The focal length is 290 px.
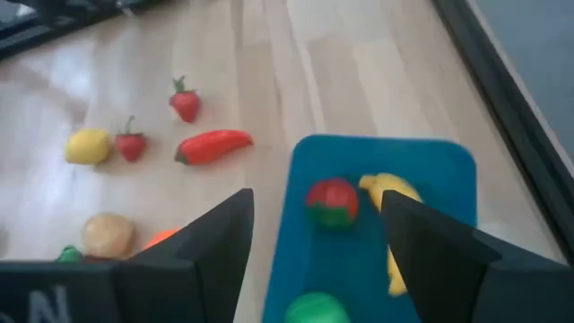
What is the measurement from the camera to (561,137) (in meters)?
0.231

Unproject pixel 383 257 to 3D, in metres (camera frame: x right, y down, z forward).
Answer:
(0.083, 0.083, 0.245)

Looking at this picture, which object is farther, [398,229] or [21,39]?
[21,39]

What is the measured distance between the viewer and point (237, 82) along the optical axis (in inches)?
14.30

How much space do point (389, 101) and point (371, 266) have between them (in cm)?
16.3

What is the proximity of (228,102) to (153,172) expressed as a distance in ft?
0.403

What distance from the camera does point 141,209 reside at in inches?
13.08

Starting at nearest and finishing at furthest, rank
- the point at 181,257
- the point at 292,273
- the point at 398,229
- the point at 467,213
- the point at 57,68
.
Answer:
the point at 181,257 < the point at 398,229 < the point at 467,213 < the point at 292,273 < the point at 57,68

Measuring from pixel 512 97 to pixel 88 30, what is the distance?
24.51 inches

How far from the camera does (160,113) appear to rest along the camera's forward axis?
378mm

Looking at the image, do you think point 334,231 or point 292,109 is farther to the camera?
point 292,109

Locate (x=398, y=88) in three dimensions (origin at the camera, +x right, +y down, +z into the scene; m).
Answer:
(0.117, -0.074, 0.301)

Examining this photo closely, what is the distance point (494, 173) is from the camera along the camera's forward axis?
248mm

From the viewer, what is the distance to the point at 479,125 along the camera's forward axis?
10.45 inches

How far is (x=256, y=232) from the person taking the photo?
0.938 feet

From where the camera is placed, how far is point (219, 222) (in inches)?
3.01

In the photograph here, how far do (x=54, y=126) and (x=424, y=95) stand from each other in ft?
1.662
